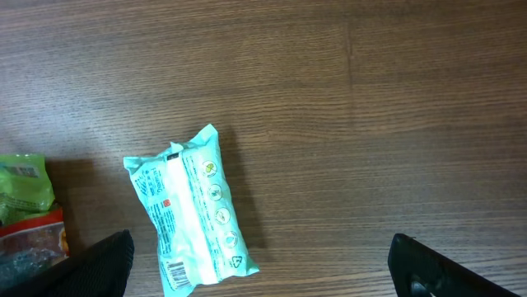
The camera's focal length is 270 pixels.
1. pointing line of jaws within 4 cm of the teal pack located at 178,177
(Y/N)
N
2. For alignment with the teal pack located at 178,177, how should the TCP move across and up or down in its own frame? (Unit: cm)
The gripper should go 6.5 cm to the left and 3.6 cm down.
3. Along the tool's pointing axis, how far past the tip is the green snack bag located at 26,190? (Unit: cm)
That'd be 11.4 cm.
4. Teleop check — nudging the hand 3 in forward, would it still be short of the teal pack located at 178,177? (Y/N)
Y
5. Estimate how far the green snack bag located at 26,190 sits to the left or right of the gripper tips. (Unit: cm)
Maybe 19.7 cm to the left.
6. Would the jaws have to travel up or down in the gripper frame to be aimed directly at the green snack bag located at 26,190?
It's down in the gripper's frame.
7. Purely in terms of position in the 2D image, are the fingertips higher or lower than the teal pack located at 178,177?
In the 2D image, the fingertips appear lower than the teal pack located at 178,177.
